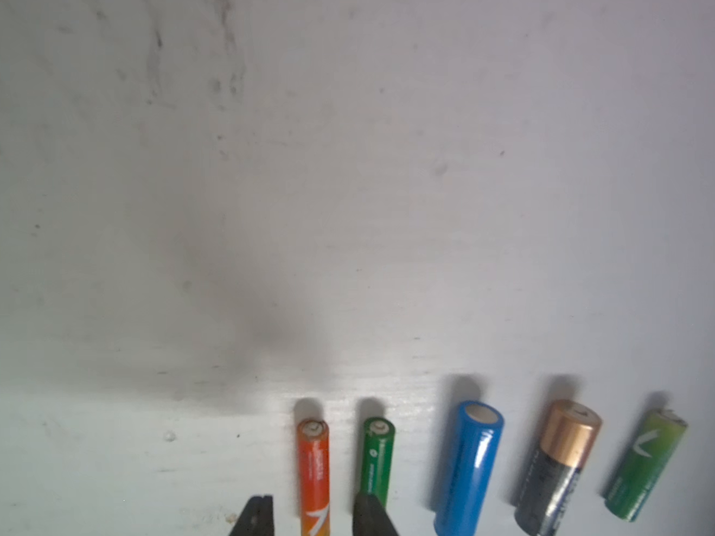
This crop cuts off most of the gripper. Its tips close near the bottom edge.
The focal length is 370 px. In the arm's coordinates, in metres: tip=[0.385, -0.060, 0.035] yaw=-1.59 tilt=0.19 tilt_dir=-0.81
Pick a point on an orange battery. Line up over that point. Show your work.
Orange battery: at (314, 481)
Going straight down, the gripper lands at: (311, 463)
Error right in the picture ≈ 0.001 m
Error up in the picture ≈ -0.007 m
Picture right, in the arm's axes = (cos(yaw), sin(yaw)) = (cos(-1.59), sin(-1.59)) = (-0.019, -1.000)
Picture up, in the arm's axes = (-sin(yaw), cos(yaw)) = (1.000, -0.019)
Move = error right × picture right + error up × picture up = 0.001 × (-0.019, -1.000) + (-0.007) × (1.000, -0.019) = (-0.007, -0.001) m
New position = tip + move = (0.385, -0.060) + (-0.007, -0.001) = (0.378, -0.061) m
Length of the move = √((-0.007)² + (-0.001)²) = 0.007 m
Lined up to begin with (within 0.02 m)? 0.007 < 0.02, so yes
